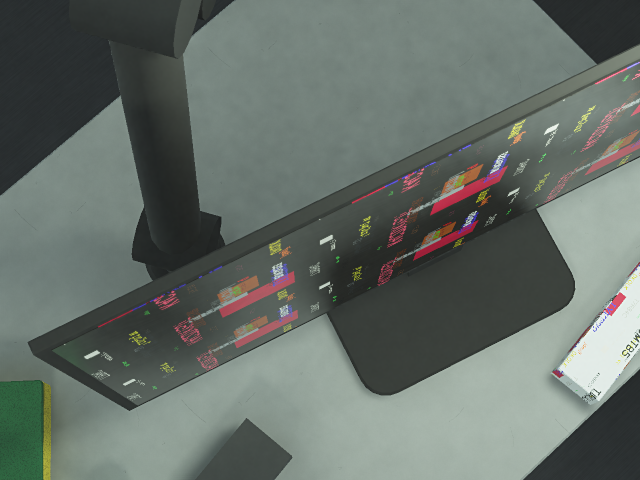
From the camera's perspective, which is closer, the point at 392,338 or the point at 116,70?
the point at 116,70

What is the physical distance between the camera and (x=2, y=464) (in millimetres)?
1121

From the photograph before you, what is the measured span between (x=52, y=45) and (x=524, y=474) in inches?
43.30

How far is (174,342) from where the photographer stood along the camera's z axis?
2.853ft

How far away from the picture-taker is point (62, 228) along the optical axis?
120.7 cm

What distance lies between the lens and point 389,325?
3.865 feet

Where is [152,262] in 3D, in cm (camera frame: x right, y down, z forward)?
(-14.2, 1.9, 108.8)

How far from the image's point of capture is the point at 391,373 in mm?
1169

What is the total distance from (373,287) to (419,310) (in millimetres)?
120

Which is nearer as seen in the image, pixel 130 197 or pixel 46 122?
pixel 130 197

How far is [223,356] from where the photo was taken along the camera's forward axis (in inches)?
40.61

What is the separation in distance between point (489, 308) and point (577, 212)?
0.420 ft

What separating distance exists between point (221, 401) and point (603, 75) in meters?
0.558

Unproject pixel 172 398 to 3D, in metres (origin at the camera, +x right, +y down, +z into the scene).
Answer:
(-0.135, 0.145, 1.173)

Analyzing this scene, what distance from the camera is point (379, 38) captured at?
1248 mm

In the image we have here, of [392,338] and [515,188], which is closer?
[515,188]

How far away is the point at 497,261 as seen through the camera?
3.907 ft
